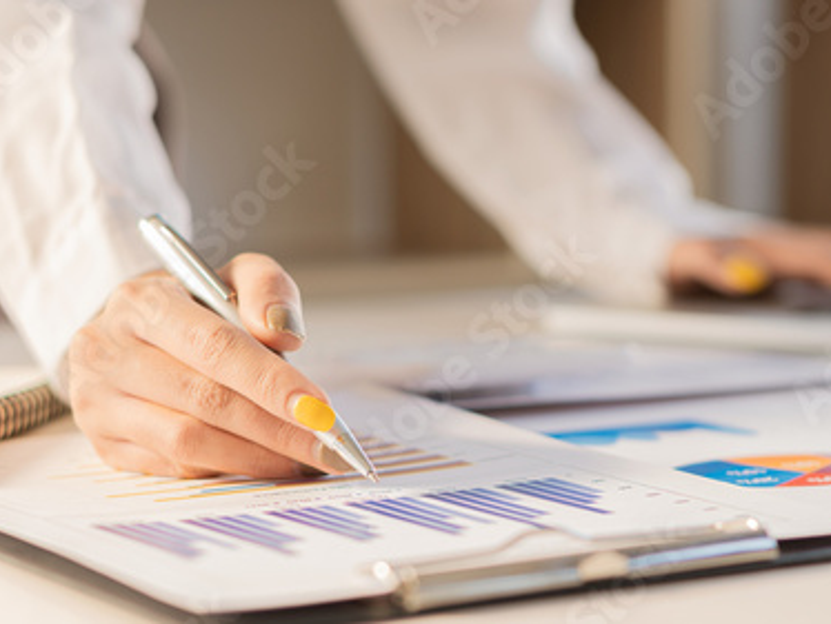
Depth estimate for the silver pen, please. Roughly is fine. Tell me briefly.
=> About 720 mm.
